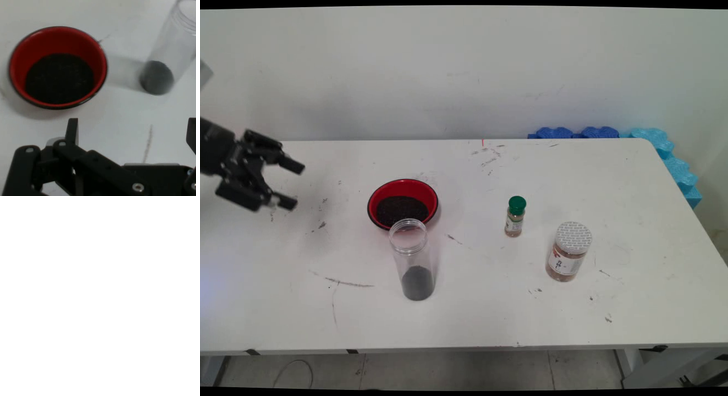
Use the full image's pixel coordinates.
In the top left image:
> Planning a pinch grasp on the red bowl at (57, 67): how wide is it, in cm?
About 15.0 cm.
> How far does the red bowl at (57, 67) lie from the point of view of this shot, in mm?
Close to 419 mm.
